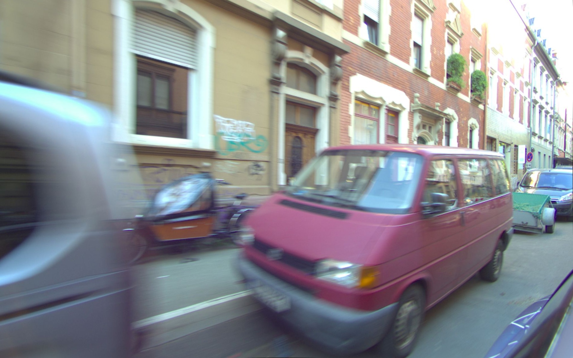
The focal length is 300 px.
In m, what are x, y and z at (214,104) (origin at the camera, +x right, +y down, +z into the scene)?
(-1.28, -1.28, 5.55)

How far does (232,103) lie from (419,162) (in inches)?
154

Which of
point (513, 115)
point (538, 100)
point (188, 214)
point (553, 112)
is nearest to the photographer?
point (188, 214)

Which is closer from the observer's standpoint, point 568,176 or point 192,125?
point 192,125

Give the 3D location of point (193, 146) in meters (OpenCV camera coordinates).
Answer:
(-1.58, -0.49, 5.26)

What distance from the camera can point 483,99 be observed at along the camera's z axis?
1517 cm

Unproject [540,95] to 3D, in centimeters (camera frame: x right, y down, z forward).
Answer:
(2241, -675, 2576)

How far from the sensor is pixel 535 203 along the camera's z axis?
8764mm

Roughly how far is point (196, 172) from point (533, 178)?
573 inches

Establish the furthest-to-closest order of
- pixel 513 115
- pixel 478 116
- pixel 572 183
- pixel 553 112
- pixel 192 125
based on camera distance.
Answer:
1. pixel 553 112
2. pixel 513 115
3. pixel 478 116
4. pixel 572 183
5. pixel 192 125

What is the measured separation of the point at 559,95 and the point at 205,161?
1660 inches

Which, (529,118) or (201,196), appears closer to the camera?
(201,196)

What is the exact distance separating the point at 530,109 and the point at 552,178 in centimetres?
1466

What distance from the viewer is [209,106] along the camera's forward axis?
5.47 metres

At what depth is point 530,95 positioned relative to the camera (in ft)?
76.3

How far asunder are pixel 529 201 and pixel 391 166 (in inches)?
301

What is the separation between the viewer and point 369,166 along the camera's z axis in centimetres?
443

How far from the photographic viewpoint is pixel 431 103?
11.7 metres

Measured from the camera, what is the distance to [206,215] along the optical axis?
4660 mm

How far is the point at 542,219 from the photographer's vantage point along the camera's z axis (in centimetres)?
813

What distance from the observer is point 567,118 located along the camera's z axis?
36.7m

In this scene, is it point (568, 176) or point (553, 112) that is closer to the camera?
point (568, 176)

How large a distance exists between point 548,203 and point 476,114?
7.67 m
